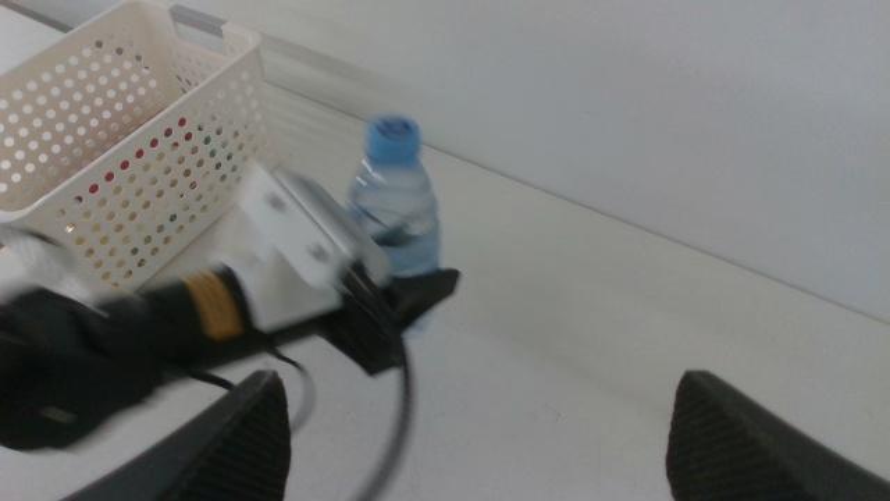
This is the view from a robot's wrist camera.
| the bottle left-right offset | Left: 1.4 inches |
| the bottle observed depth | 14.0 inches |
